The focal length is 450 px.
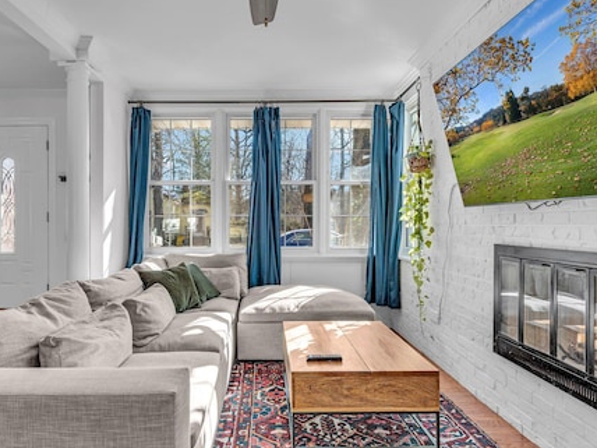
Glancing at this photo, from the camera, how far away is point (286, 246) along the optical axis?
4.96 meters

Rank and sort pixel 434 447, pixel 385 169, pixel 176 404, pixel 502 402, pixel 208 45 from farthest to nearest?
pixel 385 169 → pixel 208 45 → pixel 502 402 → pixel 434 447 → pixel 176 404

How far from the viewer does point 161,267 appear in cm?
415

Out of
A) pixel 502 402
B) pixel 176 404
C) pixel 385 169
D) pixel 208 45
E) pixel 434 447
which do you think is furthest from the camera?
pixel 385 169

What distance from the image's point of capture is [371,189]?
15.8 ft

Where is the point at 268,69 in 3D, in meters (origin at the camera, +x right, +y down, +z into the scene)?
(-0.29, -1.43, 4.26)

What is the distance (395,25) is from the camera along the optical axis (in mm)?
3441

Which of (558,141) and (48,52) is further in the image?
(48,52)

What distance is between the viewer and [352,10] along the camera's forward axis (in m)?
3.16

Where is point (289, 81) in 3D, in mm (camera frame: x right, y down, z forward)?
(-103, -1429, 4641)

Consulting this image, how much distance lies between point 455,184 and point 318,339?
1.58 m

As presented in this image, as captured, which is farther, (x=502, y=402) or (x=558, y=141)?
(x=502, y=402)

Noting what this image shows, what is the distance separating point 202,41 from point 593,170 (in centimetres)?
281

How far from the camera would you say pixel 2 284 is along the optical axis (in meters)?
4.91

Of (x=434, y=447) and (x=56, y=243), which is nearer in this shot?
(x=434, y=447)

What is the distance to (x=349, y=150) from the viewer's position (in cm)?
508

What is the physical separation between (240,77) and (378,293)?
8.45ft

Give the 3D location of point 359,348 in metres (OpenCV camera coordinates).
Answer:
(0.32, 0.66, 2.41)

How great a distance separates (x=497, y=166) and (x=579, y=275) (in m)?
0.79

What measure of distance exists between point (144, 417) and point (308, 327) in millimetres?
1849

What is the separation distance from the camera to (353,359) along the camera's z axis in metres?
2.20

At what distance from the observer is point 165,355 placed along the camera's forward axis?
2.23 metres

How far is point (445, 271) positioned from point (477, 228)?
1.99 feet
